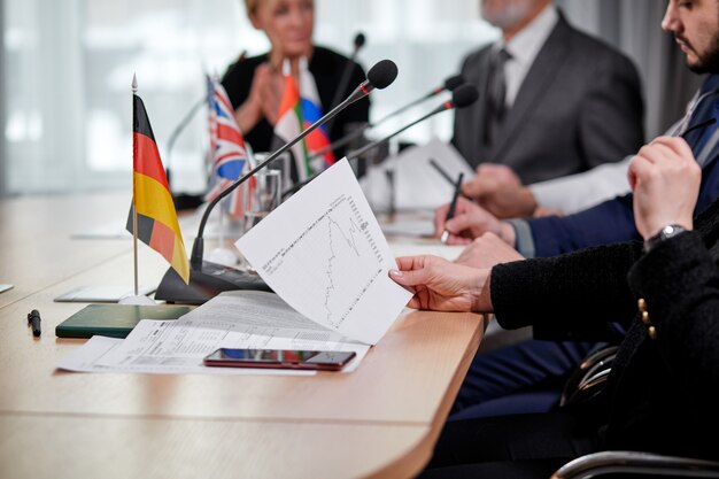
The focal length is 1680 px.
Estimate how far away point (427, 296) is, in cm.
190.6
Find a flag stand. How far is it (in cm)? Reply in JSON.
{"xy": [136, 291], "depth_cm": 198.2}
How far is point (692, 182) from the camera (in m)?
1.655
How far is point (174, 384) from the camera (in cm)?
156.7
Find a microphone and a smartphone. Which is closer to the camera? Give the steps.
Microphone: at (231, 276), depth ≈ 199.5 cm
Smartphone: at (279, 358), depth ≈ 162.5 cm
Comparison: 162.5 < 199.5
Answer: smartphone
